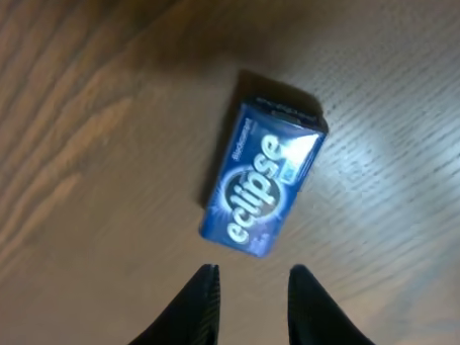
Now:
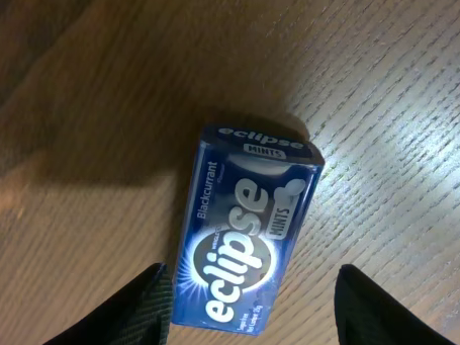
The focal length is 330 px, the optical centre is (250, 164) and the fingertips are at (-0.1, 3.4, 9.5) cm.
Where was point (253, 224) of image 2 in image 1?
[270, 169]
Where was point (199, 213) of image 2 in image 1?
[234, 155]
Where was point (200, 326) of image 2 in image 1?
[221, 242]
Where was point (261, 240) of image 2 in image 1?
[275, 182]
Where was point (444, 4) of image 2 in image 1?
[438, 27]
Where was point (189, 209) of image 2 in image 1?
[227, 150]
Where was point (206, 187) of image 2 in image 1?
[241, 136]
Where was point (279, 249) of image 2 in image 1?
[287, 191]
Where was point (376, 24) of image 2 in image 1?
[384, 35]
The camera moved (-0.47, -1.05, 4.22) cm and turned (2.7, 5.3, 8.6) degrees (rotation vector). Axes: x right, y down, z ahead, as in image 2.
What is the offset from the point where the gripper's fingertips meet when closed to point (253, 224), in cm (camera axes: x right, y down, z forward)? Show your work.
Same point in image 1: (270, 169)
Lens distortion: small
Corrected for the turn = (270, 169) rotated by (-2.7, -5.3, -8.6) degrees = (241, 184)
Parallax in y = 184 - 224 = -40 px
Pixels from centre = 184 - 164 = 20 px
Depth = (focal length × move down - pixels from centre × move ahead) / parallax = (330 × (-1.05) - 20 × 4.22) / (-40) = (-346.5 - 84.4) / (-40) = -430.9 / (-40) = 10.8 cm
Right of the camera = (x - centre x) × depth / focal length = (253 - 250) × 10.8 / 330 = 0.1 cm
Down from the camera = (y - centre y) × depth / focal length = (224 - 164) × 10.8 / 330 = 2.0 cm
Offset = (right, down, depth) - fingertips = (0.1, 2.0, 10.8) - (-0.1, 3.4, 9.5) = (0.2, -1.4, 1.3) cm
Between the fingers? no
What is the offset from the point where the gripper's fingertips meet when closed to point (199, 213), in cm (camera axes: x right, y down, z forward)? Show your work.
Same point in image 1: (234, 155)
Lens distortion: small
Corrected for the turn = (234, 155) rotated by (-2.7, -5.3, -8.6) degrees = (203, 175)
Parallax in y = 175 - 213 = -38 px
Pixels from centre = 175 - 164 = 11 px
Depth = (focal length × move down - pixels from centre × move ahead) / parallax = (330 × (-1.05) - 11 × 4.22) / (-38) = (-346.5 - 46.42) / (-38) = -392.92 / (-38) = 10.3 cm
Right of the camera = (x - centre x) × depth / focal length = (199 - 250) × 10.3 / 330 = -1.6 cm
Down from the camera = (y - centre y) × depth / focal length = (213 - 164) × 10.3 / 330 = 1.5 cm
Offset = (right, down, depth) - fingertips = (-1.6, 1.5, 10.3) - (-0.1, 3.4, 9.5) = (-1.5, -1.9, 0.8) cm
Between the fingers? maybe
